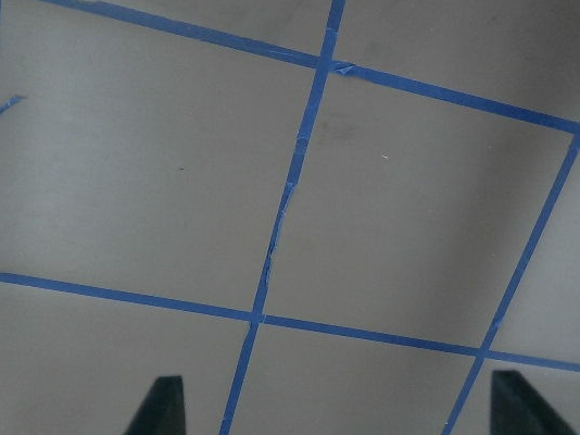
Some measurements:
[INFO] range the point at <282, 256> to the point at <261, 237> (centimeters): 2.7
[INFO] range the point at <358, 163> to the point at <154, 125> (centimeters): 17.1
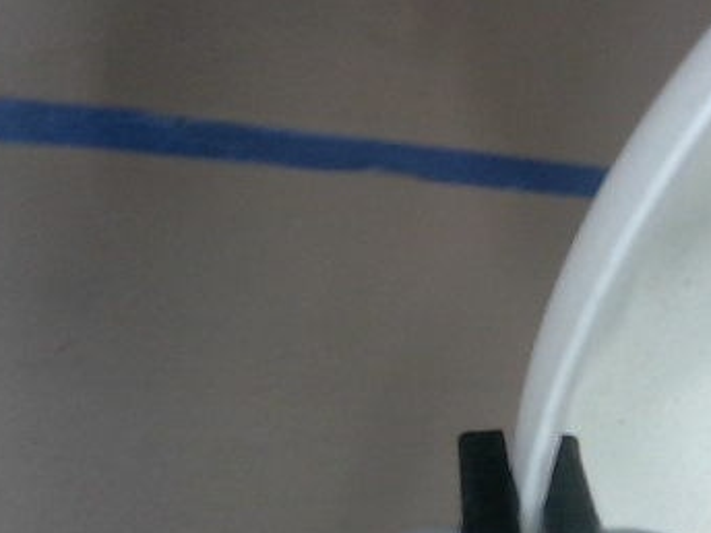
[INFO] range the point at <542, 195> to the point at <352, 325> (centimeters): 6.6
[INFO] range the point at <499, 472> to the point at <98, 100> (centimeters): 13.8
